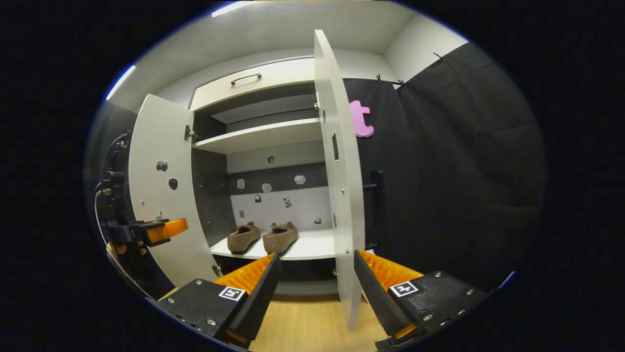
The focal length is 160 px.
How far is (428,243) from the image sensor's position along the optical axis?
829mm

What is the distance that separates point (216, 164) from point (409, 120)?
138.7 centimetres

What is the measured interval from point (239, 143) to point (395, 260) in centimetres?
134.7

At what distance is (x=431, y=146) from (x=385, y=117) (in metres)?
0.419

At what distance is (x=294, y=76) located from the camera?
0.479 meters

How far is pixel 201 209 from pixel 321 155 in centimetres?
63.0

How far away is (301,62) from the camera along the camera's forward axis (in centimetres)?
48.2

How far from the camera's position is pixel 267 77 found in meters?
0.480

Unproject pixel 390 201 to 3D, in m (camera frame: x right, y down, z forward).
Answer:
(0.526, 0.168, 0.967)

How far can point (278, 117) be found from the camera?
78.5 cm

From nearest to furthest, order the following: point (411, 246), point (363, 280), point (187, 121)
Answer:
point (363, 280), point (187, 121), point (411, 246)

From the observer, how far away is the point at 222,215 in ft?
2.178

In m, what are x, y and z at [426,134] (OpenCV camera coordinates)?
(0.820, -0.370, 0.874)

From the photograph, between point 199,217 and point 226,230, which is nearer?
point 199,217

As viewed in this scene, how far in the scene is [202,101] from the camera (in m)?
0.477

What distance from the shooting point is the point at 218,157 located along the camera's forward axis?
699mm

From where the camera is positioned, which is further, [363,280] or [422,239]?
[422,239]

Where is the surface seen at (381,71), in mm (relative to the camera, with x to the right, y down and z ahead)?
(659, -1183, 1058)

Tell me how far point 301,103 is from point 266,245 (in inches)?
28.49

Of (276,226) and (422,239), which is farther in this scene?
(422,239)

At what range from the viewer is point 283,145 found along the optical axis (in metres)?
0.773

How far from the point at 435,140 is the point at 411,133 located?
0.811ft

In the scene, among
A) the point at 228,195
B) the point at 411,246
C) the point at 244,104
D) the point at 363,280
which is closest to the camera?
the point at 363,280
